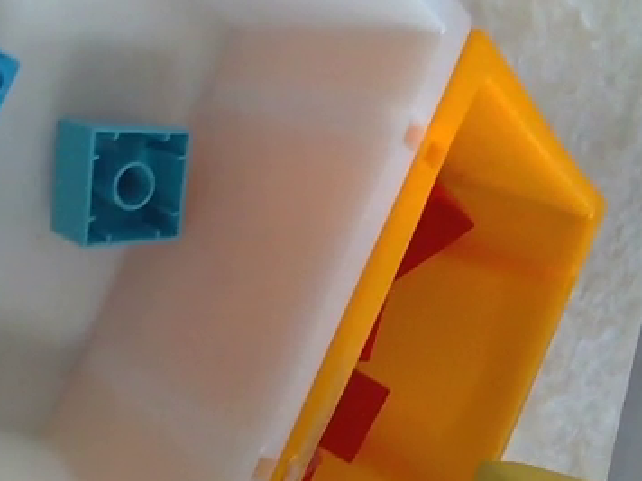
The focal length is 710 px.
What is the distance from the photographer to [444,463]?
26.7 cm

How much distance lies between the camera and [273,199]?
0.192 m

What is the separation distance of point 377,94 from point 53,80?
0.087 meters

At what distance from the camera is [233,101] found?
216 mm

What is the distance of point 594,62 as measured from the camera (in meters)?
0.417

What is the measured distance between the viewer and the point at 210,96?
0.223 metres

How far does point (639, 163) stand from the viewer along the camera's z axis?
0.502 meters

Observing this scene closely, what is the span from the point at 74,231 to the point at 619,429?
0.620 meters

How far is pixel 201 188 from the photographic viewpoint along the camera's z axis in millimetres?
211

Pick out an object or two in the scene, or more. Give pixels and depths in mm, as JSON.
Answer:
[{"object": "orange bin", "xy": [518, 335], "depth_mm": 270}, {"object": "square blue brick", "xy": [121, 182], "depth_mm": 188}]

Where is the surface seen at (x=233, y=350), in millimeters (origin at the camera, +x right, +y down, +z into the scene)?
(-23, 28, 182)

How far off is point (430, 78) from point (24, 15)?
0.344 ft

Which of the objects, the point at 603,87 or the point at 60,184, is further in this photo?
the point at 603,87

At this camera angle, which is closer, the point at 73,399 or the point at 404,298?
the point at 73,399

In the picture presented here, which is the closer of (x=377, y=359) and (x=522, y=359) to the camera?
(x=522, y=359)

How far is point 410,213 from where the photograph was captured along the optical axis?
18.4 centimetres

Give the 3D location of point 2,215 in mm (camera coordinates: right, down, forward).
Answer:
(-86, -7, 183)

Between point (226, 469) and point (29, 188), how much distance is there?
92 millimetres
